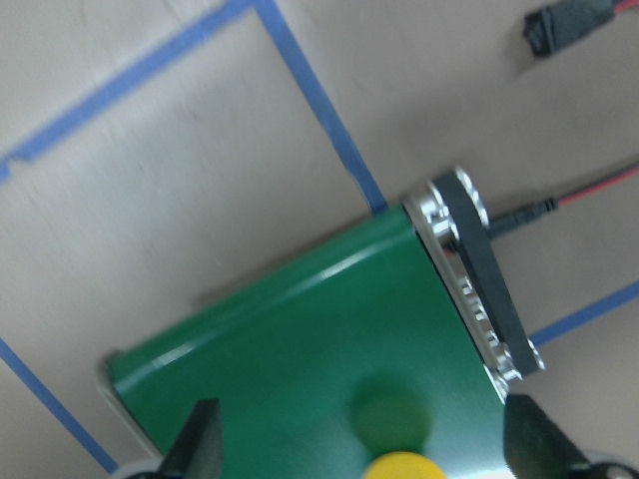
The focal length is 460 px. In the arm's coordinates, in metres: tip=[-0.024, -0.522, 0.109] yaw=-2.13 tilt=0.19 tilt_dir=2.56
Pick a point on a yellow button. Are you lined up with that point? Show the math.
Yellow button: pixel (400, 461)
Spot straight below the gripper: (350, 343)
Gap right in the image: about 0.025 m
Gap up in the image: about -0.065 m
Image right, in the arm's axes = (cos(yaw), sin(yaw)) = (cos(-2.13), sin(-2.13)) = (-0.531, -0.848)
Image up, in the arm's axes = (-sin(yaw), cos(yaw)) = (0.848, -0.531)
Move = gap right * image right + gap up * image up = 0.025 * (-0.531, -0.848) + (-0.065) * (0.848, -0.531) = (-0.068, 0.013) m
Target = tip + move = (-0.024, -0.522) + (-0.068, 0.013) = (-0.092, -0.509) m
Length of the move = sqrt((-0.068)^2 + 0.013^2) = 0.069 m
Lined up (within 0.02 m)? 0.069 >= 0.02, so no
